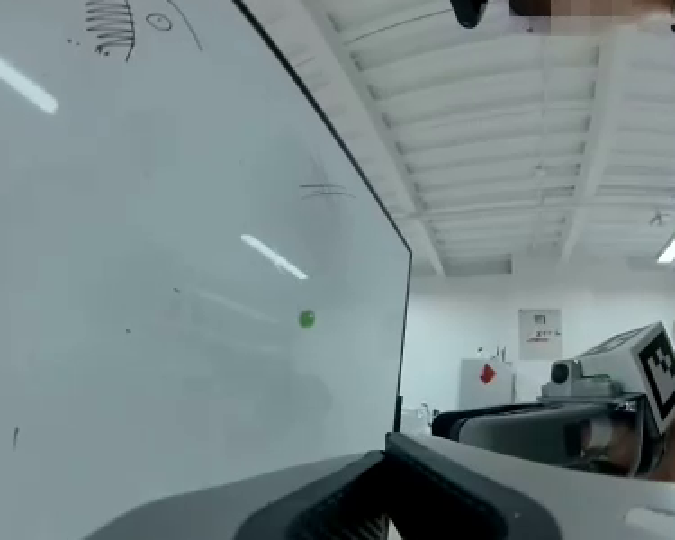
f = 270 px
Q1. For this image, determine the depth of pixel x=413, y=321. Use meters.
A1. 3.36

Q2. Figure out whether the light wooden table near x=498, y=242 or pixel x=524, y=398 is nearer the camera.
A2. Not in view.

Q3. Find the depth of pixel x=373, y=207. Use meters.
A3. 0.80

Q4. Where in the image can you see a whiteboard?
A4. x=134, y=299

